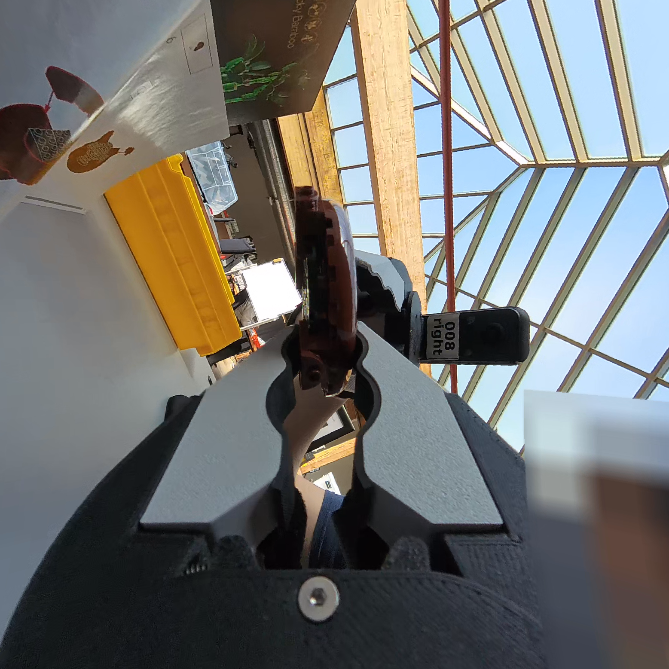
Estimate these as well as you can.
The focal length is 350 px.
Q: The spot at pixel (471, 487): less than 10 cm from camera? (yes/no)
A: yes
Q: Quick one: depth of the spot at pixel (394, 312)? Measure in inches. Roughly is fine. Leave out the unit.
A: 10
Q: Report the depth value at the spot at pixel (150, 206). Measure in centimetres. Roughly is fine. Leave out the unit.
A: 47
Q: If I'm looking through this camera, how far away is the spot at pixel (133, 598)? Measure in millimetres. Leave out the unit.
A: 50
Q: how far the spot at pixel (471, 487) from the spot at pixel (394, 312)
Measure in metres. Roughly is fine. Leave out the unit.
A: 0.19
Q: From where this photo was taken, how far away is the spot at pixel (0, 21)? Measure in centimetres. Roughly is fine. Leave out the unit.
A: 13
